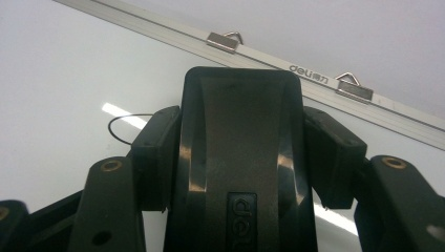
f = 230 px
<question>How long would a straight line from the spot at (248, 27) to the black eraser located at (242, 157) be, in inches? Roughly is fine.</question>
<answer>4 inches.</answer>
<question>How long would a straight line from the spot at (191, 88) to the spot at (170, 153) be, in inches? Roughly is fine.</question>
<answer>1 inch.</answer>
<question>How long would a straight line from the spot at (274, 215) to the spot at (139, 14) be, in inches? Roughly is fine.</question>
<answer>6 inches.</answer>
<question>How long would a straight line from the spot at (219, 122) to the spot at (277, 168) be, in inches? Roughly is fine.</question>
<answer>1 inch.</answer>
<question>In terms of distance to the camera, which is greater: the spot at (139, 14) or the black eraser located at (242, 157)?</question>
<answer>The spot at (139, 14).</answer>
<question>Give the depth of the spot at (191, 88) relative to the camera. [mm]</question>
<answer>89 millimetres.</answer>
